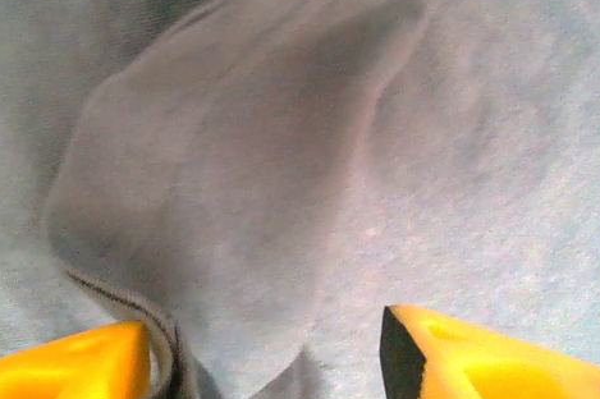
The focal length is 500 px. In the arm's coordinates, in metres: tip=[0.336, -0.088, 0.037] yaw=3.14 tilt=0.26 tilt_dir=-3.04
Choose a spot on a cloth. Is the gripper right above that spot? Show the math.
Cloth: pixel (296, 87)
Spot straight below the gripper: (236, 253)
Offset right in the picture ~ 0.014 m
Offset up in the picture ~ 0.038 m
Picture right, in the arm's axes = (cos(yaw), sin(yaw)) = (cos(3.14), sin(3.14)) = (-1.000, 0.002)
Picture up, in the arm's axes = (-sin(yaw), cos(yaw)) = (-0.002, -1.000)
Move = offset right * picture right + offset up * picture up = 0.014 * (-1.000, 0.002) + 0.038 * (-0.002, -1.000) = (-0.014, -0.038) m
New position = tip + move = (0.336, -0.088) + (-0.014, -0.038) = (0.322, -0.126) m
Distance to move = sqrt((-0.014)**2 + (-0.038)**2) = 0.040 m
Lined up (within 0.02 m)? 0.040 >= 0.02, so no
